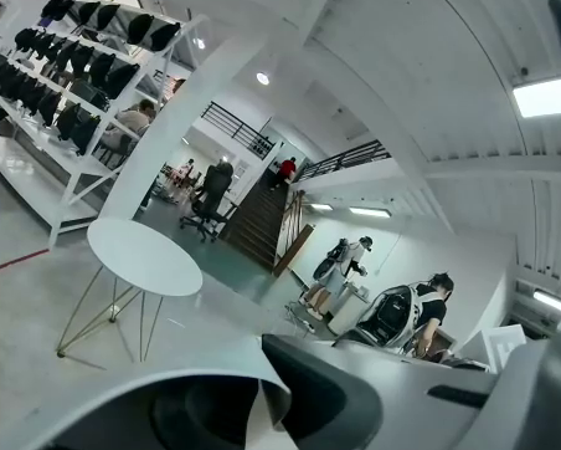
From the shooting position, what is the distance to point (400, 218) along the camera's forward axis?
356.1cm

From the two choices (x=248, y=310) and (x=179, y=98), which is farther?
(x=248, y=310)

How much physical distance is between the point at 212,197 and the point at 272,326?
1798mm

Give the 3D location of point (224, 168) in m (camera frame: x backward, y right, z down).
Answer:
(-2.401, -0.734, -0.763)

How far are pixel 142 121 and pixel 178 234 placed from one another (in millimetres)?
1666

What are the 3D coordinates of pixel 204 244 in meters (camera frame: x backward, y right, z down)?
(-2.494, -1.070, 0.260)

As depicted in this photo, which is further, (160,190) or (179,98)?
(160,190)

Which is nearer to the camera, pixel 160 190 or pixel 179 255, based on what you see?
pixel 179 255

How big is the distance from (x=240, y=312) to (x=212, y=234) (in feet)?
5.201

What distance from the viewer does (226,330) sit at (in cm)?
148.7

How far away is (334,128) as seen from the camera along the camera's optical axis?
7150mm

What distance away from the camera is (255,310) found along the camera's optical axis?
182.3 centimetres

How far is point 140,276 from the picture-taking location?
0.470 metres

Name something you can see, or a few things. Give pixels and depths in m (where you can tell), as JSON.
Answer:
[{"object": "stairs", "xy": [266, 211]}, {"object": "table", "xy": [144, 256], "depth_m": 0.575}]

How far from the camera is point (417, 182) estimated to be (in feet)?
7.218

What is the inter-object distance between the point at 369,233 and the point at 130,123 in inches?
184.94

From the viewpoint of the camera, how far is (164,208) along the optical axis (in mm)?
2757

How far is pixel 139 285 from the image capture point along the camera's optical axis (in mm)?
435
